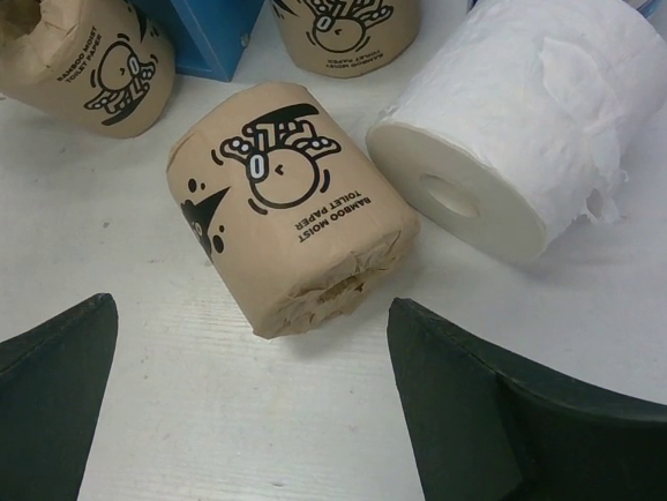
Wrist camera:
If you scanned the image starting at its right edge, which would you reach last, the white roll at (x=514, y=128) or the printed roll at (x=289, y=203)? the printed roll
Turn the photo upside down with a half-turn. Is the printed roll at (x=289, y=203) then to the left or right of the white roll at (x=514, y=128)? right
